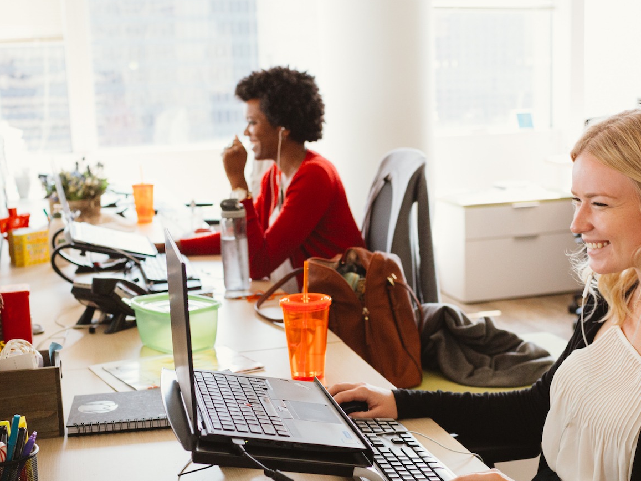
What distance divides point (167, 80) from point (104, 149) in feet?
1.78

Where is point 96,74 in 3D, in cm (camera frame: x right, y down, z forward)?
(-129, -96, 529)

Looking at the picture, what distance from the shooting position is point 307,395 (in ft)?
4.43

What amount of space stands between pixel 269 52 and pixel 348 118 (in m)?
1.07

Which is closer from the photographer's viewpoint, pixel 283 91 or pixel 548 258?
pixel 283 91

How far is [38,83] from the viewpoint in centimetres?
521

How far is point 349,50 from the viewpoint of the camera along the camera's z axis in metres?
4.61

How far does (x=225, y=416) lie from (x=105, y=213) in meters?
2.79

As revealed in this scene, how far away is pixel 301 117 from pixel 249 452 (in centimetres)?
205

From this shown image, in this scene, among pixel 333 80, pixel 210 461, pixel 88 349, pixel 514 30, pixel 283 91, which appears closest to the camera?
pixel 210 461

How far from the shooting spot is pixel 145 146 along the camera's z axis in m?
5.43

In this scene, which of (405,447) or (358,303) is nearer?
(405,447)

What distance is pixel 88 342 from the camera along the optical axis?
6.61 ft

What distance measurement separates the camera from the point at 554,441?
1414mm

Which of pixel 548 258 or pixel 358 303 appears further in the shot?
pixel 548 258

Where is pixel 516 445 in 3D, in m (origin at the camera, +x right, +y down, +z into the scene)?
(0.33, 0.35, 1.53)

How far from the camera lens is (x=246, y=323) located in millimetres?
2119

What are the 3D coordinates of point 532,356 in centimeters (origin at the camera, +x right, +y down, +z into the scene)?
(52, 29, 222)

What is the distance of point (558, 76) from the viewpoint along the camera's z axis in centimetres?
592

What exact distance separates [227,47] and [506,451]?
4297mm

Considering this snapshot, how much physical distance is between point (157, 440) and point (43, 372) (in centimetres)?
21

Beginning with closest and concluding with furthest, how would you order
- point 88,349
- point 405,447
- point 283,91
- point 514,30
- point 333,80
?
1. point 405,447
2. point 88,349
3. point 283,91
4. point 333,80
5. point 514,30

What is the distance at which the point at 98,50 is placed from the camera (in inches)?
207
